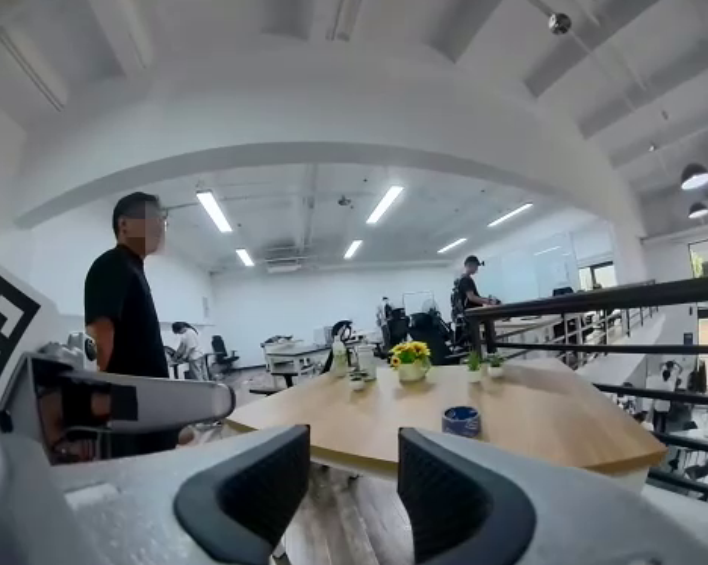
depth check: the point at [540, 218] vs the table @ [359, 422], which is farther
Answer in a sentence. The point at [540, 218] is the more distant one.
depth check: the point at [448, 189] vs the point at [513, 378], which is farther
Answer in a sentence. The point at [448, 189] is the more distant one.
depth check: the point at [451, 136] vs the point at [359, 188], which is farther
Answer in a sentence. The point at [359, 188] is the more distant one.
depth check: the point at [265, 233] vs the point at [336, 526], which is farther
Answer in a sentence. The point at [265, 233] is the more distant one.
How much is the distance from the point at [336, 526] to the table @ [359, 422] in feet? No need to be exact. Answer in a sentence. It's about 3 ft.
